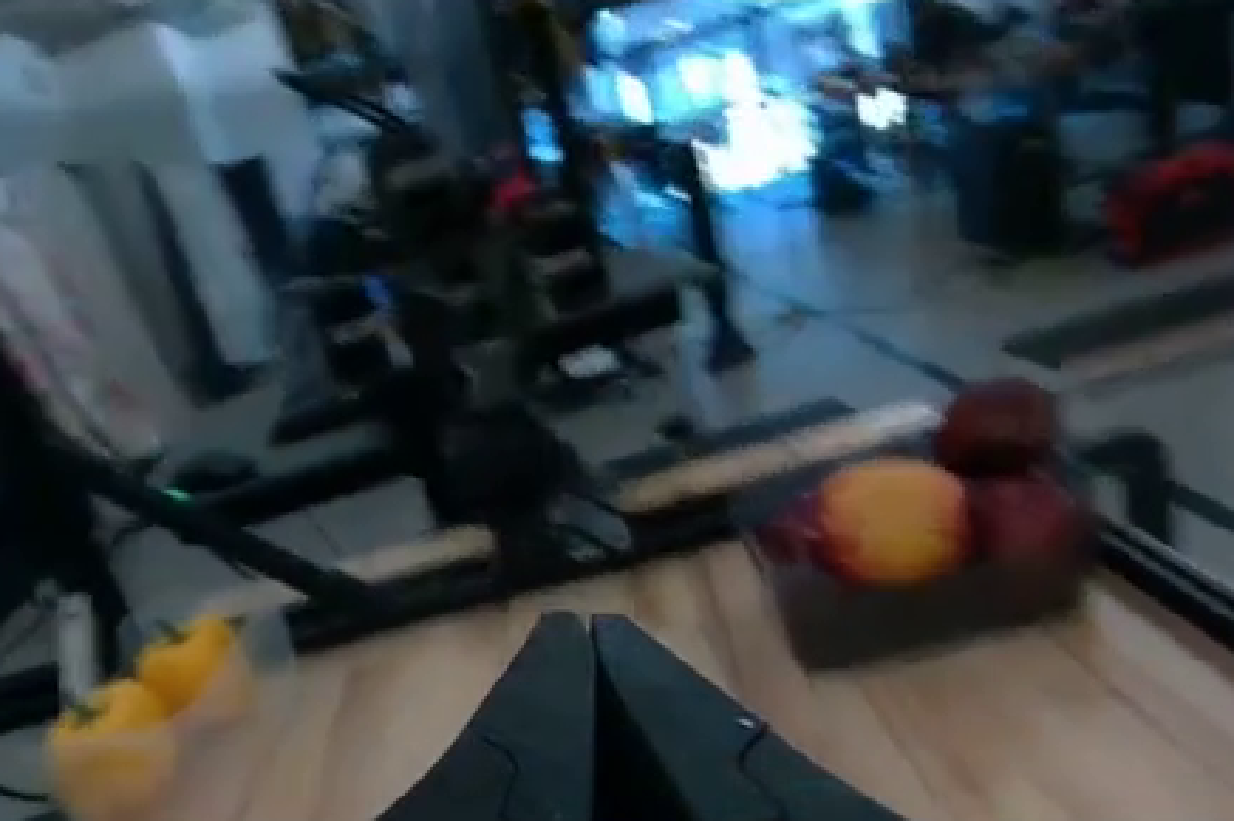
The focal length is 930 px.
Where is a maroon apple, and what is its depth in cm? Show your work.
Position in the image: (1000, 420)
Endpoints: (938, 427), (1059, 427)
Size in pixels = 1059 - 938 = 121 px
Physical size ≈ 6.9 cm
Depth = focal length · physical size / size in pixels = 930 · 6.9 / 121 = 53.0 cm
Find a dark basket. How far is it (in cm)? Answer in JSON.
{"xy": [850, 621], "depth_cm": 54.3}
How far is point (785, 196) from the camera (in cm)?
469.4
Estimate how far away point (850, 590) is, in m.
0.534
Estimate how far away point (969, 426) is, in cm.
55.5
